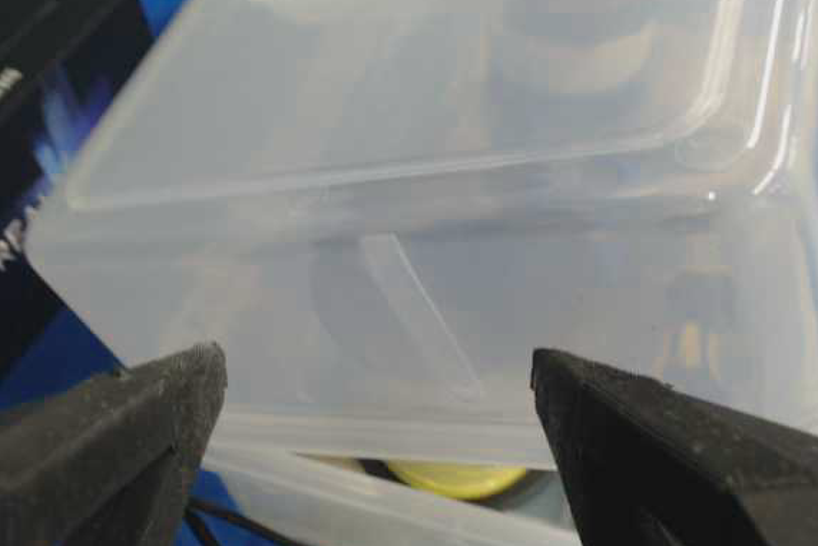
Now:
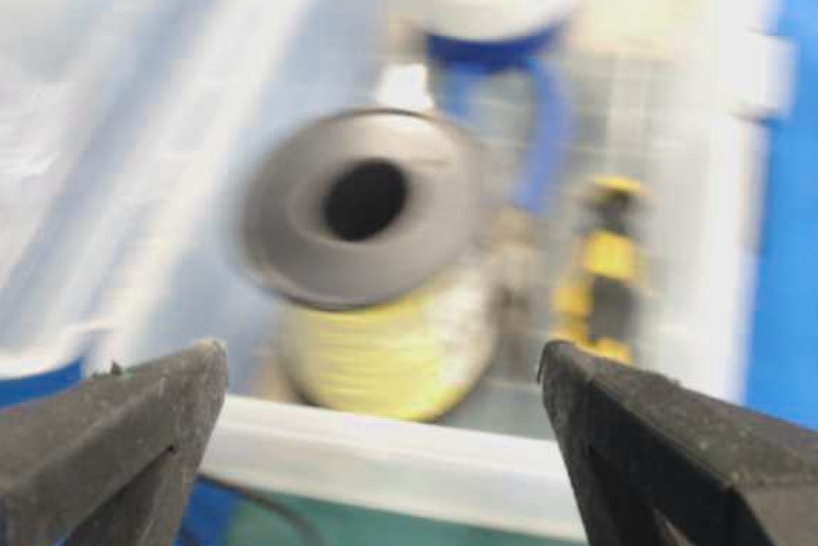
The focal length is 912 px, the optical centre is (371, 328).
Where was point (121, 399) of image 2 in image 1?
on the gripper
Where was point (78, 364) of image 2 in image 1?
hidden
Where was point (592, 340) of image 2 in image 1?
hidden
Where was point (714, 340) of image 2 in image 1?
hidden
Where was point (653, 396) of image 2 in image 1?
on the gripper
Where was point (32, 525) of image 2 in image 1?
on the gripper
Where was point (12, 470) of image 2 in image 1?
on the gripper
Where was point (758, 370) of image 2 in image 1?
out of view
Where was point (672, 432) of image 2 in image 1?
on the gripper
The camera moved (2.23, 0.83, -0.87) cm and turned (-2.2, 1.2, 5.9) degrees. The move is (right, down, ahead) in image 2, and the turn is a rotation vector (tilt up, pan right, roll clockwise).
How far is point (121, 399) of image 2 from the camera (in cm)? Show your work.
In image 1: it moves with the camera, so can't triangulate
Estimated depth ≈ 12.5 cm
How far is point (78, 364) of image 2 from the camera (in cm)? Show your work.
In image 1: hidden, so can't triangulate
Estimated depth ≈ 36.2 cm
